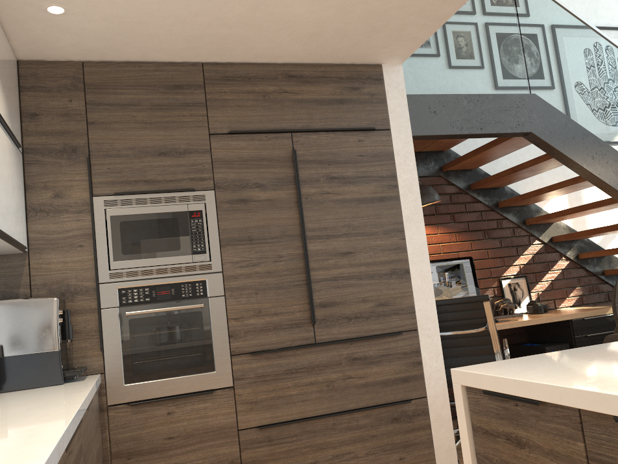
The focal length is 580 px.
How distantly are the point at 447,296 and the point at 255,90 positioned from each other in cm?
241

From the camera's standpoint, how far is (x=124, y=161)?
2.87 m

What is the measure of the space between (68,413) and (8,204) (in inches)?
43.8

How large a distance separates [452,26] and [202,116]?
1.86 m

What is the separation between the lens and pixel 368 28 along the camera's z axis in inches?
114

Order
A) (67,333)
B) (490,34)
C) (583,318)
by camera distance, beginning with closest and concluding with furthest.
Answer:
(67,333)
(490,34)
(583,318)

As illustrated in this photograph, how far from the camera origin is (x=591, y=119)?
4031mm

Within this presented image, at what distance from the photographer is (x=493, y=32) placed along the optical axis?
153 inches

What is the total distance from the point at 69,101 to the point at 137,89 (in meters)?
0.33

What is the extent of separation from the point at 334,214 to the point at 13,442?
2.14 m

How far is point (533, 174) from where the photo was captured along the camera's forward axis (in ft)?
15.2

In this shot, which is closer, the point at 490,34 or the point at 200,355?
the point at 490,34

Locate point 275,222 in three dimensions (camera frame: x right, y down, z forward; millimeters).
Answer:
(-179, -52, 3051)

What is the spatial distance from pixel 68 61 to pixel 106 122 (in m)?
0.36

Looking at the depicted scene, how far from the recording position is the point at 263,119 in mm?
3117

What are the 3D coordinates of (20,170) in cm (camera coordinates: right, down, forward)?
(-134, -29, 265)

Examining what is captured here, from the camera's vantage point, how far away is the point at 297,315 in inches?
119

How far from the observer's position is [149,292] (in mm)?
2819

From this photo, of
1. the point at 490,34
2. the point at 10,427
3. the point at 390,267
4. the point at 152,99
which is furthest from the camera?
the point at 490,34

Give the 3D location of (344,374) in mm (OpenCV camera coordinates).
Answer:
(188, 750, 3040)

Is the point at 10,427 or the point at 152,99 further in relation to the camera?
the point at 152,99

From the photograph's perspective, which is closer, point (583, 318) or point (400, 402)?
point (400, 402)

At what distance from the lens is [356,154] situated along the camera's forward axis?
3.25 m
